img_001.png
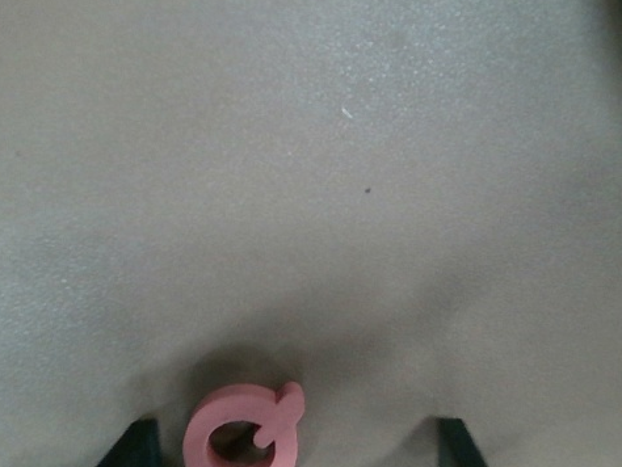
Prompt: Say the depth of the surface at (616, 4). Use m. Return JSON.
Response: {"result_m": 0.134}

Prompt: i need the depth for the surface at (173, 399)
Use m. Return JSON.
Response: {"result_m": 0.147}

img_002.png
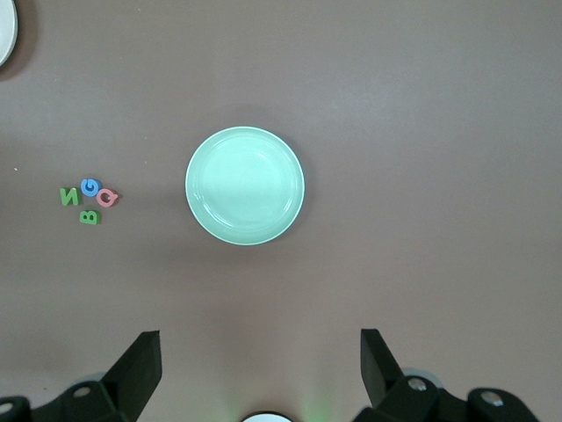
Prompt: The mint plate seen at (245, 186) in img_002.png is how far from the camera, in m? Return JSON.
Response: {"result_m": 0.584}

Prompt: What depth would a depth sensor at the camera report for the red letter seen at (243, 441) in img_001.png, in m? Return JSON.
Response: {"result_m": 0.148}

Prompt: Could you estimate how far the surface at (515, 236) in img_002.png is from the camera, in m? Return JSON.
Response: {"result_m": 0.585}

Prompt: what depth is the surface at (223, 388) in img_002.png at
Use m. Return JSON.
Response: {"result_m": 0.671}

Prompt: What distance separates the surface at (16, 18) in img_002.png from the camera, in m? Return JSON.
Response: {"result_m": 0.544}

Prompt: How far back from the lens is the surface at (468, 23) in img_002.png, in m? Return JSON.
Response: {"result_m": 0.522}

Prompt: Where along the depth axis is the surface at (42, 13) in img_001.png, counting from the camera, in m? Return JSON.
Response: {"result_m": 0.136}

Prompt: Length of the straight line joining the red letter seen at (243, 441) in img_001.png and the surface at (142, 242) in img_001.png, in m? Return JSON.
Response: {"result_m": 0.065}

